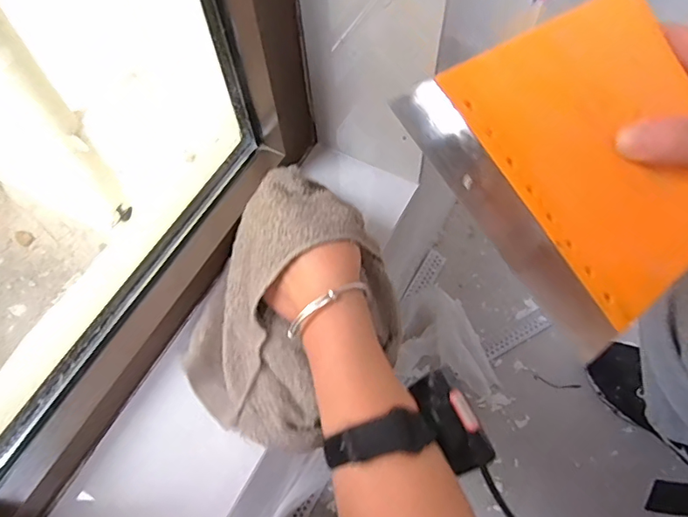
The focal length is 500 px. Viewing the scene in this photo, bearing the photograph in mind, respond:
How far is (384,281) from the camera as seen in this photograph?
411 mm

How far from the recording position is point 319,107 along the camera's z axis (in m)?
0.462

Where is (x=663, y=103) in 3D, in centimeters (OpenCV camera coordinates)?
(15.6, -7.6, 24.2)

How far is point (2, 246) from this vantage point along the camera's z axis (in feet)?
4.831

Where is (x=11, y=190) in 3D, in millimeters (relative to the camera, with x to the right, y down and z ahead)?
(-1043, -212, 1554)

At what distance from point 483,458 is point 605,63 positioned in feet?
0.818

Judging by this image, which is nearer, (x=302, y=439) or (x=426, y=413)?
(x=426, y=413)

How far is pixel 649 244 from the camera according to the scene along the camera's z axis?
256 mm

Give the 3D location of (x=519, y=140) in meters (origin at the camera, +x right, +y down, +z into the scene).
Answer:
(0.089, -0.060, 0.250)

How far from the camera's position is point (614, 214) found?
0.254m

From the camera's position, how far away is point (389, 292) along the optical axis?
41.0 centimetres

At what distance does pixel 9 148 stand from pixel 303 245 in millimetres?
1670

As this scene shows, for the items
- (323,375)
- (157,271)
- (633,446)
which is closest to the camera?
(323,375)

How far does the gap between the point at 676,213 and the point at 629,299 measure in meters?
0.049

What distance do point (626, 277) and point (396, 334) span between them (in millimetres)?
186

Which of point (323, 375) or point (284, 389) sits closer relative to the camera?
point (323, 375)

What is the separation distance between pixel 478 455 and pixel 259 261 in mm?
204

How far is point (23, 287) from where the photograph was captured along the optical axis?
4.620 ft

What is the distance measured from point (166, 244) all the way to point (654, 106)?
1.164 feet

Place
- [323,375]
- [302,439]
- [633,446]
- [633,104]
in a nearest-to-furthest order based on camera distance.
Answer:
[633,104] < [323,375] < [302,439] < [633,446]

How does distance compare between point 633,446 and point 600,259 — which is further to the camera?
point 633,446

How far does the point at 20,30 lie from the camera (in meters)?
0.628

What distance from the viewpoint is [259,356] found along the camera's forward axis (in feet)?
1.273
